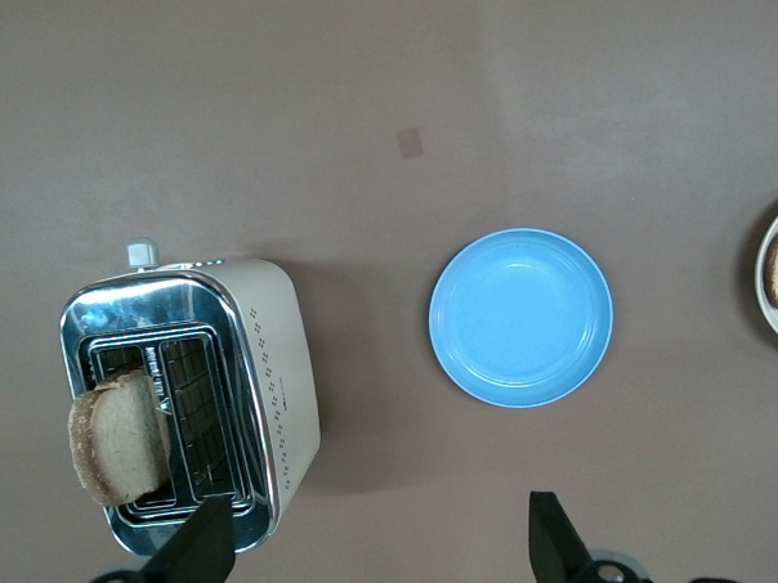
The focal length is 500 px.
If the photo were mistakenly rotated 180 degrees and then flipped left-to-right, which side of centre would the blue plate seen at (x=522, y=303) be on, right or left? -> Right.
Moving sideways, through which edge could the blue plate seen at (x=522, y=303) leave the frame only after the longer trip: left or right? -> Left.
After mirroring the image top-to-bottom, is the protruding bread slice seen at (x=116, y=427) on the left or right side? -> Left.
